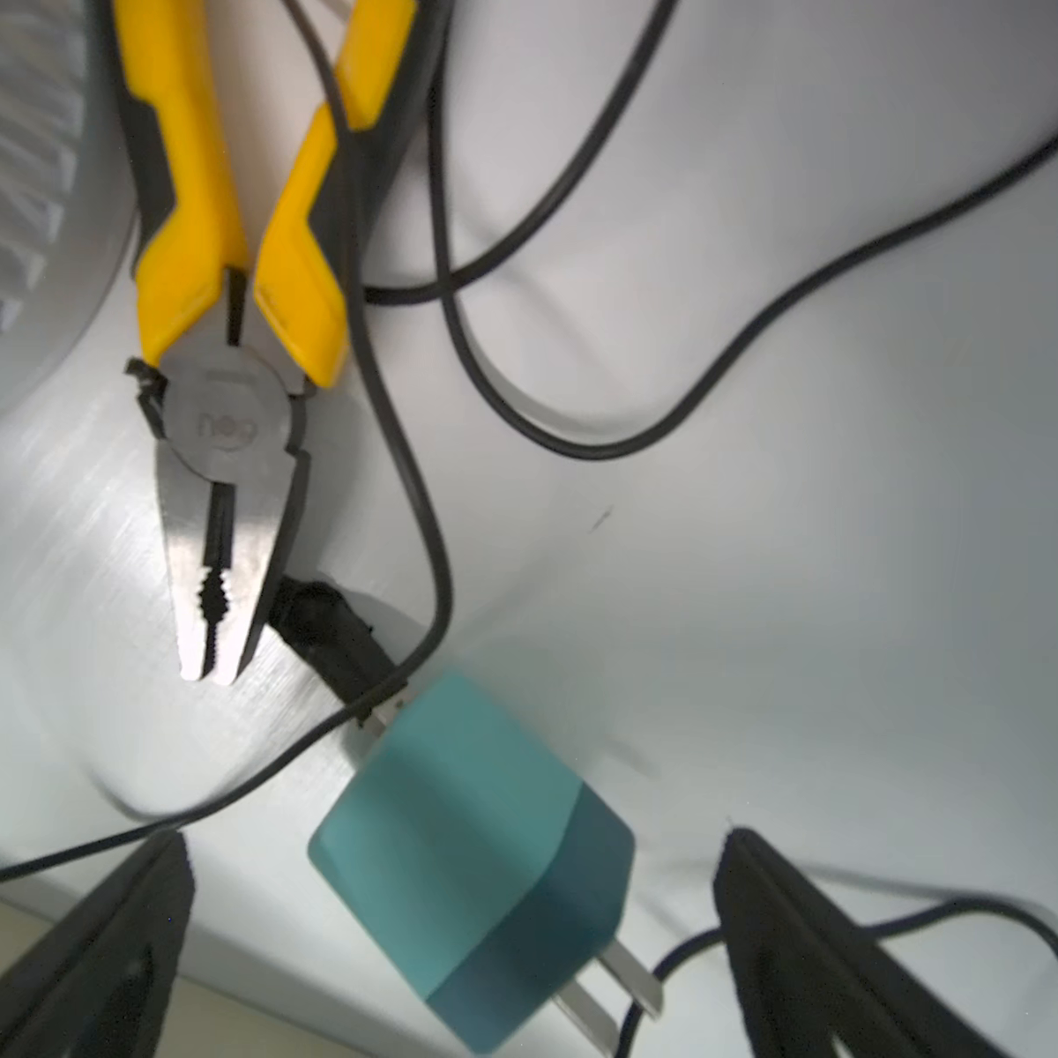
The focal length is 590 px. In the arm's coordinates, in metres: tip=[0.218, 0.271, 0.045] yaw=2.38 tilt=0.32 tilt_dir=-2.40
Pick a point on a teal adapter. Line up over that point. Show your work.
Teal adapter: pixel (475, 880)
Going straight down, the gripper lands at: (453, 852)
Offset right in the image ≈ 0.004 m
Offset up in the image ≈ -0.004 m
Image right, in the arm's axes = (cos(yaw), sin(yaw)) = (cos(2.38), sin(2.38)) = (-0.724, 0.690)
Image up, in the arm's axes = (-sin(yaw), cos(yaw)) = (-0.690, -0.724)
Move = offset right × image right + offset up × image up = 0.004 × (-0.724, 0.690) + (-0.004) × (-0.690, -0.724) = (0.000, 0.006) m
New position = tip + move = (0.218, 0.271) + (0.000, 0.006) = (0.218, 0.277) m
Distance to move = √(0.000² + 0.006²) = 0.006 m
Lined up before the move (within 0.02 m)? 0.006 < 0.02, so yes
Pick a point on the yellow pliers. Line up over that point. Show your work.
Yellow pliers: pixel (221, 512)
Going straight down, the gripper lands at: (453, 852)
Offset right in the image ≈ -0.040 m
Offset up in the image ≈ 0.050 m
Image right, in the arm's axes = (cos(yaw), sin(yaw)) = (cos(2.38), sin(2.38)) = (-0.724, 0.690)
Image up, in the arm's axes = (-sin(yaw), cos(yaw)) = (-0.690, -0.724)
Move = offset right × image right + offset up × image up = -0.040 × (-0.724, 0.690) + 0.050 × (-0.690, -0.724) = (-0.006, -0.064) m
New position = tip + move = (0.218, 0.271) + (-0.006, -0.064) = (0.212, 0.207) m
Distance to move = √((-0.006)² + (-0.064)²) = 0.064 m
Lined up before the move (within 0.02 m)? 0.064 ≥ 0.02, so no
